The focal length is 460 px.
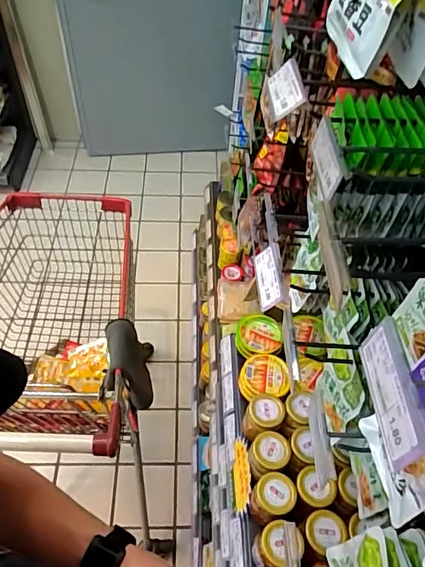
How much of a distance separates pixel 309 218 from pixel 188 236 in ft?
5.085

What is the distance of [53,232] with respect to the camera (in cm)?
136.4

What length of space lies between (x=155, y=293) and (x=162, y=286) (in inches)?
1.97

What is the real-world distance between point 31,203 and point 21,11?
1.537 m

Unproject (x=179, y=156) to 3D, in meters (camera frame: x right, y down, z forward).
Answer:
(-0.192, -0.698, 2.597)

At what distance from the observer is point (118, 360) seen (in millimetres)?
839

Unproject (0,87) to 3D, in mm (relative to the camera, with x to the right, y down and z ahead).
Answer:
(-1005, -914, 2181)

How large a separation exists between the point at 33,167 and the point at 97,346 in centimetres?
167.9

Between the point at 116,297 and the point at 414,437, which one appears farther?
the point at 116,297

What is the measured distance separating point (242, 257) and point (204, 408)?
20.21 inches

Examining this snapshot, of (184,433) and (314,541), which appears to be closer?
(314,541)

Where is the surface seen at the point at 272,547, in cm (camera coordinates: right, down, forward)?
(8.9, 39.8, 67.0)

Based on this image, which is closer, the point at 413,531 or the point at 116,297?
the point at 413,531

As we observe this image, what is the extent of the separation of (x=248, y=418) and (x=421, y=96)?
0.590m

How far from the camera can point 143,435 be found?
164.5 cm

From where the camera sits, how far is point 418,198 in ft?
2.056

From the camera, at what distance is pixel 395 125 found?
59.4cm

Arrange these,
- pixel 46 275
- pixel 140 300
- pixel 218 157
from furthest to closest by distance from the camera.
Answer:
1. pixel 218 157
2. pixel 140 300
3. pixel 46 275

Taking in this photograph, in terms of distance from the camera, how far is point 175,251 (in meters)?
2.179

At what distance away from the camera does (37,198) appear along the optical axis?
1.247m

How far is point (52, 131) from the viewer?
2.522 meters

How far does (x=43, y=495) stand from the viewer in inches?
17.57

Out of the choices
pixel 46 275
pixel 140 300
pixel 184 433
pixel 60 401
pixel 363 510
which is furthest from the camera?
pixel 140 300
